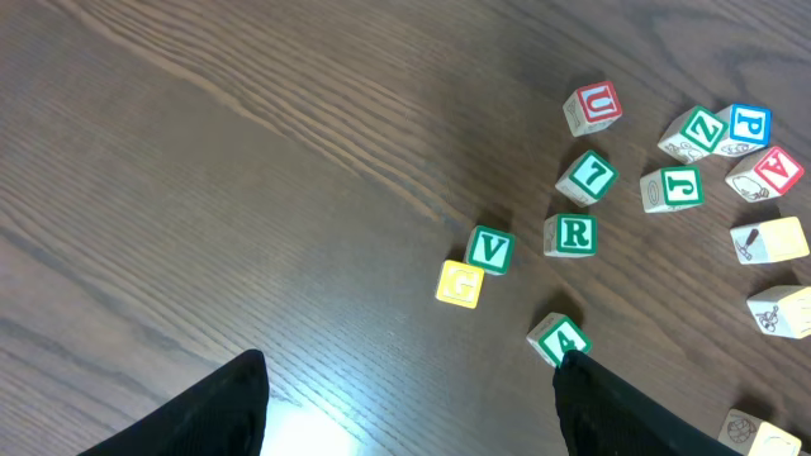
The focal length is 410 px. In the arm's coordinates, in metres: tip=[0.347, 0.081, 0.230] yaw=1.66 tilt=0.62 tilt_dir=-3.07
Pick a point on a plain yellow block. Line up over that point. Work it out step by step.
Plain yellow block: at (463, 276)
Where the gripper would land: (403, 317)
Error right in the image ≈ 0.043 m
Error up in the image ≈ 0.031 m
Image right, in the arm's axes = (cos(yaw), sin(yaw)) = (cos(1.66), sin(1.66)) = (-0.089, 0.996)
Image up, in the arm's axes = (-sin(yaw), cos(yaw)) = (-0.996, -0.089)
Move = error right * image right + error up * image up = 0.043 * (-0.089, 0.996) + 0.031 * (-0.996, -0.089) = (-0.035, 0.040) m
Target = tip + move = (0.347, 0.081) + (-0.035, 0.040) = (0.312, 0.121) m
Length of the move = sqrt((-0.035)^2 + 0.040^2) = 0.053 m
Lined up to begin with (within 0.02 m)? 0.053 >= 0.02, so no
